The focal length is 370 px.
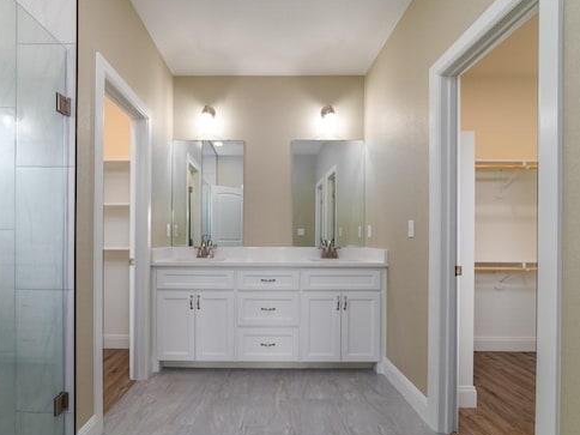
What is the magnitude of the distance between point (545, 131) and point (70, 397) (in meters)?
2.29

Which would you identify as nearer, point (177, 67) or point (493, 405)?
point (493, 405)

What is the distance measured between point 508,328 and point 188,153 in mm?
3539

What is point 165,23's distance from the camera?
2.71 m

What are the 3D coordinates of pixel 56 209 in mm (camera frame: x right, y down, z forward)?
(-1118, -40, 1679)

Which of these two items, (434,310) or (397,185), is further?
(397,185)

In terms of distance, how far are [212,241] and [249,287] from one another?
761 mm

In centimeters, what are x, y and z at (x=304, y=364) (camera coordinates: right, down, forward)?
(12, 124, 306)

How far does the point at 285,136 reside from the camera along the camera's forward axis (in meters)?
3.66

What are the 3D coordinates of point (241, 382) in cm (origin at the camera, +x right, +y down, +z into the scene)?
(-37, 125, 272)

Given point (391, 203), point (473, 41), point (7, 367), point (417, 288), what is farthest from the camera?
point (391, 203)

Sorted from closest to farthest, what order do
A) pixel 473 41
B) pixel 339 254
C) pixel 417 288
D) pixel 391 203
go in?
1. pixel 473 41
2. pixel 417 288
3. pixel 391 203
4. pixel 339 254

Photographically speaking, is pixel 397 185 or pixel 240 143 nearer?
pixel 397 185

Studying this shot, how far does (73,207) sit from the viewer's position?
1721 millimetres

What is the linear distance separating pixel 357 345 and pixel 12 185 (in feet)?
8.53

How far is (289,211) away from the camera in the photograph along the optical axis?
143 inches

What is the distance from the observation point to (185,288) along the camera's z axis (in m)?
2.93

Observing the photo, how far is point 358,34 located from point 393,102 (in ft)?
2.01

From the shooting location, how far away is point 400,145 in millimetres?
2748

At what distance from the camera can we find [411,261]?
8.29 feet

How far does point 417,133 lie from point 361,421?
5.97 ft

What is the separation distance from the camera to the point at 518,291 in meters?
3.73

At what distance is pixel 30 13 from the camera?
1623mm
